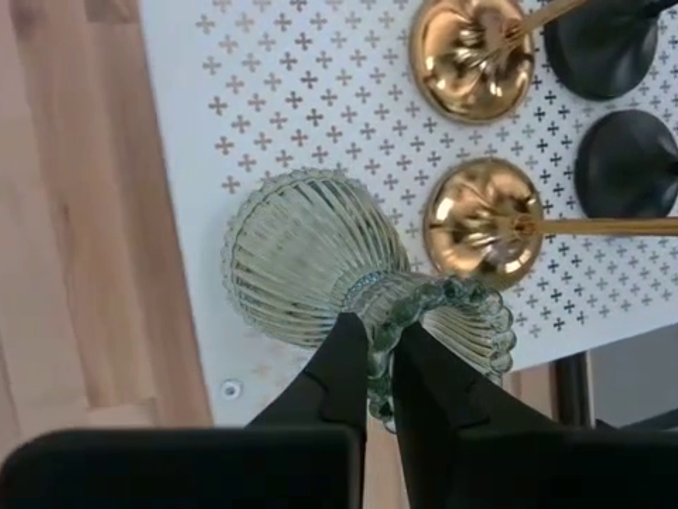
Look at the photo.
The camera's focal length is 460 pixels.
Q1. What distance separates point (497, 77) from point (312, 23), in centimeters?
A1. 8.7 cm

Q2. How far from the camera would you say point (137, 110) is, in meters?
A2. 0.317 m

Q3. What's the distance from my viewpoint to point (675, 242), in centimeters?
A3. 27.3 cm

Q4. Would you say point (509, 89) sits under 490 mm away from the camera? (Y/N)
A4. Y

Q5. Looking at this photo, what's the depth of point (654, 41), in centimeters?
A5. 24.2 cm

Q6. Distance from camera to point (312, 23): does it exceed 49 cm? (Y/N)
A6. N

